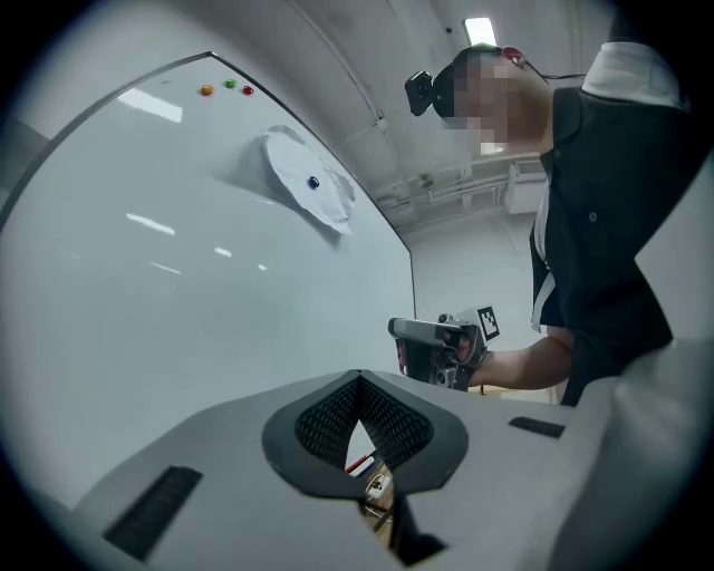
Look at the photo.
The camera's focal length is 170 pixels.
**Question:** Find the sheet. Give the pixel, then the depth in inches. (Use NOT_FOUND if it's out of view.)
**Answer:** [307, 184], 13.8 inches

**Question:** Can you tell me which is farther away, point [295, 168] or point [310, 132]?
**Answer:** Point [310, 132]

